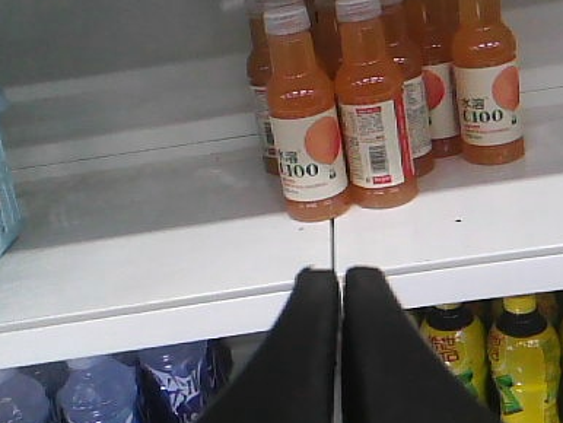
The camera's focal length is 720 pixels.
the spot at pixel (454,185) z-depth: 692 mm
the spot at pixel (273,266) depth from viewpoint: 623 mm
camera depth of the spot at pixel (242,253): 655 mm
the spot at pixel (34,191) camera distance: 889 mm
